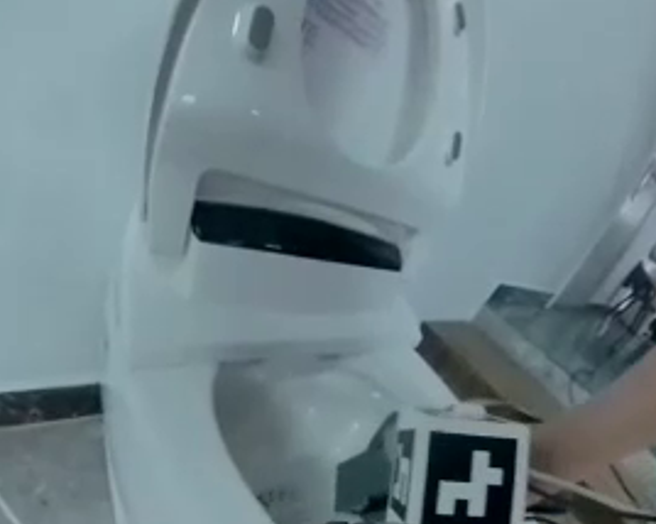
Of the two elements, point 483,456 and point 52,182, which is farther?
point 52,182

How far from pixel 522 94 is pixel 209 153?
86.1 cm

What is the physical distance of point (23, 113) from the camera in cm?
36.8

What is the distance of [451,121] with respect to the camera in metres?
0.476

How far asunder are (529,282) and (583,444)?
5.114ft

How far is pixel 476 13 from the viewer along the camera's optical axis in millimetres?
471

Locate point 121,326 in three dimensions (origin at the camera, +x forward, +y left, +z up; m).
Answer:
(0.298, 0.181, -0.051)

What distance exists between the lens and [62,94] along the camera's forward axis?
38.7 cm

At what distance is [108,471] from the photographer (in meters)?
0.531

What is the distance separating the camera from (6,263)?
1.400 feet

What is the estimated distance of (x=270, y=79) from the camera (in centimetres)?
31.0

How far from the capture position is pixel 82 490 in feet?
1.580

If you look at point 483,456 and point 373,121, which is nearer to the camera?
point 483,456

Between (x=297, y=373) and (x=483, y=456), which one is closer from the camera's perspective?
(x=483, y=456)

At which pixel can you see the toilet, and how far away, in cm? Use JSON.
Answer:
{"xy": [260, 427], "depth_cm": 45.7}

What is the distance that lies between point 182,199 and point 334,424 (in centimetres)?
37.1

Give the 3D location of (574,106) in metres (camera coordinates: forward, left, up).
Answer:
(1.012, -0.739, 0.507)

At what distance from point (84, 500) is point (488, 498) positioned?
2.103 ft
